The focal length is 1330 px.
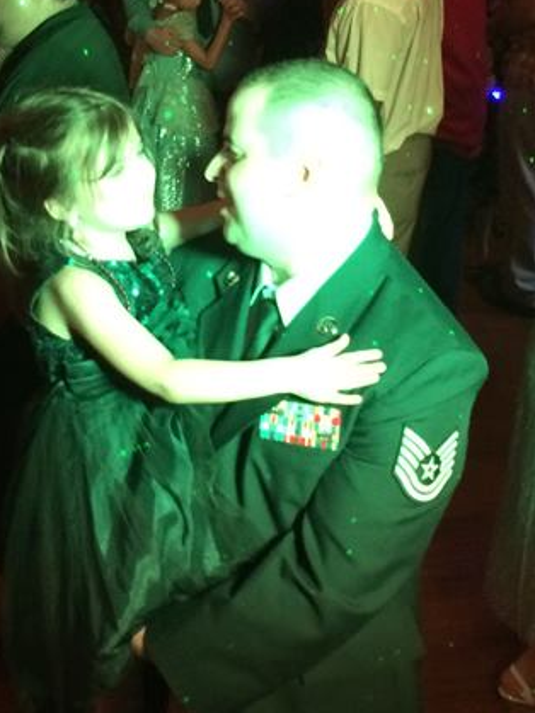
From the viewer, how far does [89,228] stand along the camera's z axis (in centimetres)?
154

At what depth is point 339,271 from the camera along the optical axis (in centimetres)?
142

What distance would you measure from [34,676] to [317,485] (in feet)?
1.79

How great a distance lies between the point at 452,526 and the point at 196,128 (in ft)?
5.23

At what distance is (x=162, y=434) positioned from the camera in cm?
156

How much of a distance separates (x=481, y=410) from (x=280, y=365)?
2639 mm

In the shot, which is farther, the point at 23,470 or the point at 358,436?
the point at 23,470

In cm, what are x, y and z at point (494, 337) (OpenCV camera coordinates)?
(75, -7, 446)

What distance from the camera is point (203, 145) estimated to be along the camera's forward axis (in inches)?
169

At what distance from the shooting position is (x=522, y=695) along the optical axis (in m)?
2.70

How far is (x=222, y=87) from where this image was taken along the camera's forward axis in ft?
13.9

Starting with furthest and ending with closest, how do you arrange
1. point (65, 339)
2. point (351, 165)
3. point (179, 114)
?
point (179, 114) → point (65, 339) → point (351, 165)

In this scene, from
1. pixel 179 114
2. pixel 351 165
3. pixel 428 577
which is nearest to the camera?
pixel 351 165

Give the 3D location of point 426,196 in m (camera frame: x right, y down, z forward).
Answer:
(0.49, -0.49, 4.06)

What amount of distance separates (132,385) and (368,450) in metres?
0.33

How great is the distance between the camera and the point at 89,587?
1.56 m

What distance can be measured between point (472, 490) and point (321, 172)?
7.65ft

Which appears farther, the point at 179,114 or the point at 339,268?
the point at 179,114

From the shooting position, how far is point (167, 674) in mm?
1476

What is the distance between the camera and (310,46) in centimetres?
453

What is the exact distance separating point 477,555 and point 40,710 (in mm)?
1465

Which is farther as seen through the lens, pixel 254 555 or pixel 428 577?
pixel 428 577

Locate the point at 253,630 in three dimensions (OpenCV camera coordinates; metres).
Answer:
(-0.02, 0.29, 1.45)
